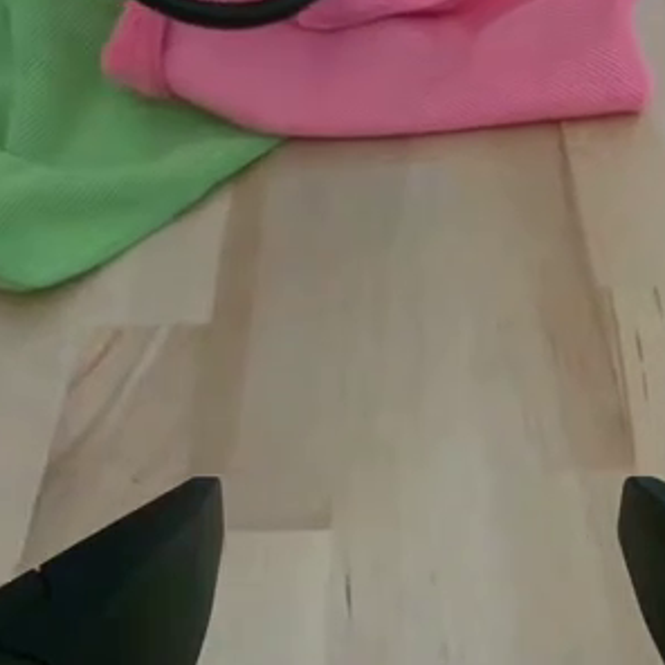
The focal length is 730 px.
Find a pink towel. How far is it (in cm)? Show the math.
Position in the image: (427, 50)
Opposite edges: (104, 53), (639, 53)
Apparent span = 639 - 104 = 535 px
True span ≈ 22.2 cm
Depth = focal length · true span / apparent span = 730 · 22.2 / 535 = 30.3 cm
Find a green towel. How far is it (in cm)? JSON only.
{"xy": [43, 165], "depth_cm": 29.2}
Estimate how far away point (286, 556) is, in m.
0.211
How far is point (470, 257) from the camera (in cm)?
27.3
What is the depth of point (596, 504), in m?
0.215
